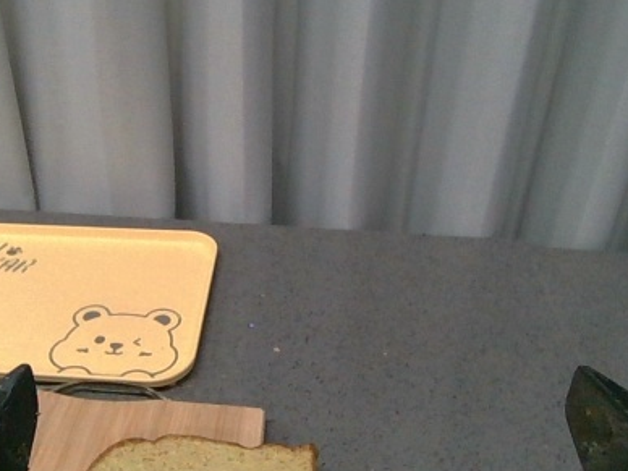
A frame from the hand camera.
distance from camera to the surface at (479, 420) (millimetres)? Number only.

483

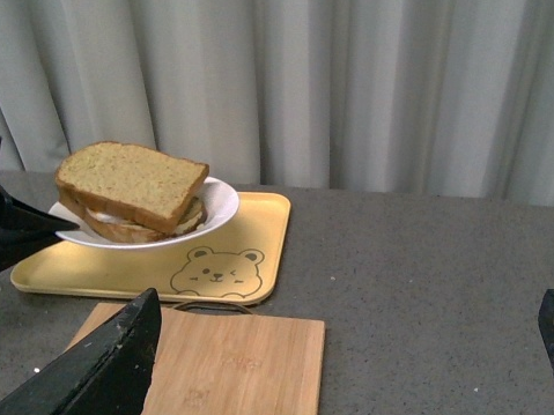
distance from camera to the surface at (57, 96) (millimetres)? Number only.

721

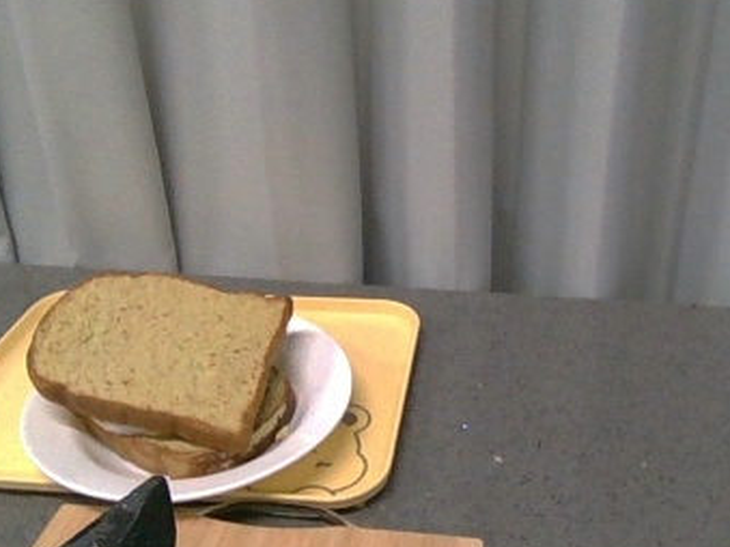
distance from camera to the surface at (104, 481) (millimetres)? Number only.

493

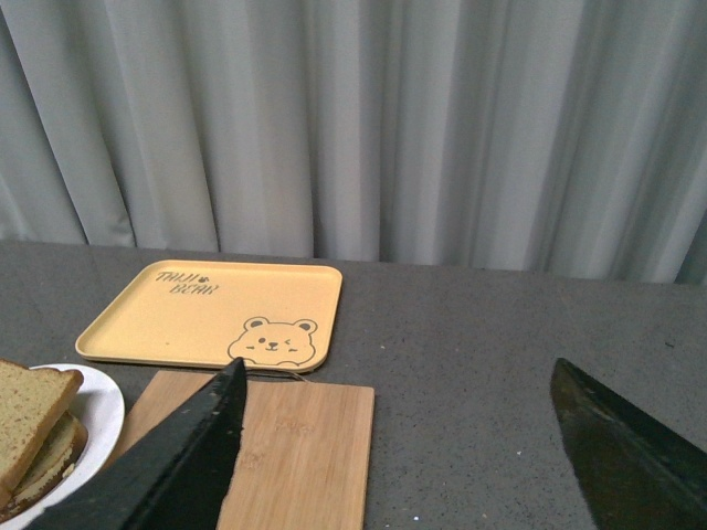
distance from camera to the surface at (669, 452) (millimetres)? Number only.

70

